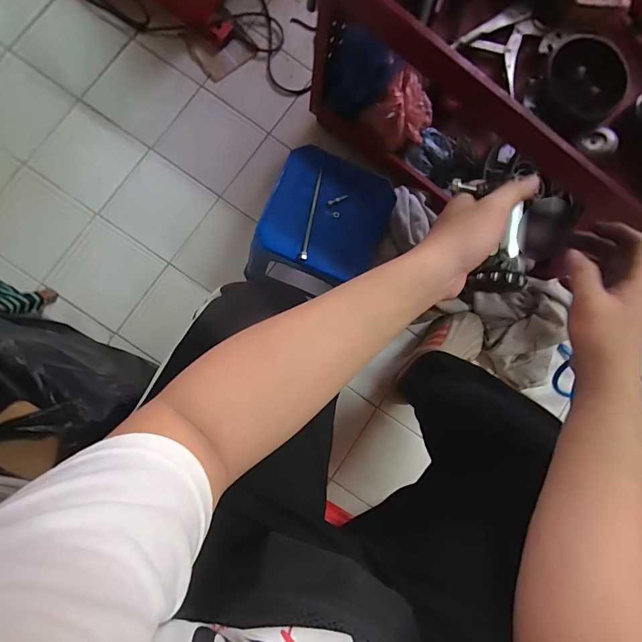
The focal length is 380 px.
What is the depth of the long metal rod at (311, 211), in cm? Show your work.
Endpoints: (319, 170), (302, 261)
Real size ≈ 16.4 cm
Size in pixels = sqrt((319 - 302)^2 + (261 - 170)^2) = 93 px
Distance = focal length * real size / size in pixels = 380 * 16.4 / 93 = 67.0 cm
